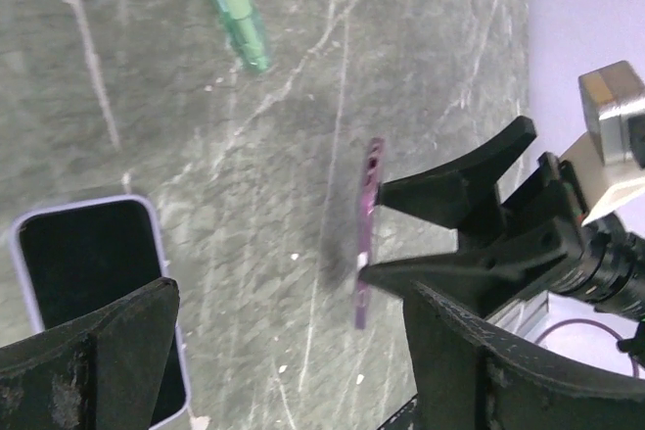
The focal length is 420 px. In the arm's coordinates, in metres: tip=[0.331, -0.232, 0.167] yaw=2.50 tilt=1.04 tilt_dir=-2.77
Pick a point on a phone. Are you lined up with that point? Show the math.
Phone: at (86, 247)
Spot straight below the gripper: (138, 253)
Offset right in the picture: about -0.029 m
Offset up in the picture: about 0.005 m
Picture right, in the arm's axes = (cos(yaw), sin(yaw)) = (cos(2.50), sin(2.50)) = (-0.801, 0.598)
Picture up, in the arm's axes = (-sin(yaw), cos(yaw)) = (-0.598, -0.801)
Move = offset right * picture right + offset up * picture up = -0.029 * (-0.801, 0.598) + 0.005 * (-0.598, -0.801) = (0.020, -0.021) m
Goal = tip + move = (0.331, -0.232) + (0.020, -0.021) = (0.351, -0.253) m
Length of the move = sqrt(0.020^2 + (-0.021)^2) = 0.029 m
Lined up (within 0.02 m)? 0.029 >= 0.02, so no
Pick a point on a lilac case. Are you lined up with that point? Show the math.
Lilac case: at (107, 200)
Spot straight below the gripper: (138, 253)
Offset right in the picture: about -0.018 m
Offset up in the picture: about 0.032 m
Picture right, in the arm's axes = (cos(yaw), sin(yaw)) = (cos(2.50), sin(2.50)) = (-0.801, 0.598)
Picture up, in the arm's axes = (-sin(yaw), cos(yaw)) = (-0.598, -0.801)
Move = offset right * picture right + offset up * picture up = -0.018 * (-0.801, 0.598) + 0.032 * (-0.598, -0.801) = (-0.005, -0.036) m
Goal = tip + move = (0.331, -0.232) + (-0.005, -0.036) = (0.326, -0.268) m
Length of the move = sqrt((-0.005)^2 + (-0.036)^2) = 0.036 m
Lined up (within 0.02 m)? 0.036 >= 0.02, so no
